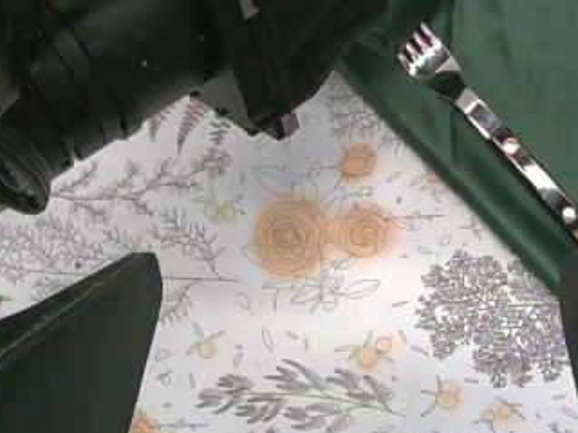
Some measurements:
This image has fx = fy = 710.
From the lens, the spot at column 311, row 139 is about 40 cm away.
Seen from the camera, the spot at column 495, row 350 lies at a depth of 37 cm.
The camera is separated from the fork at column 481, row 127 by 38 cm.
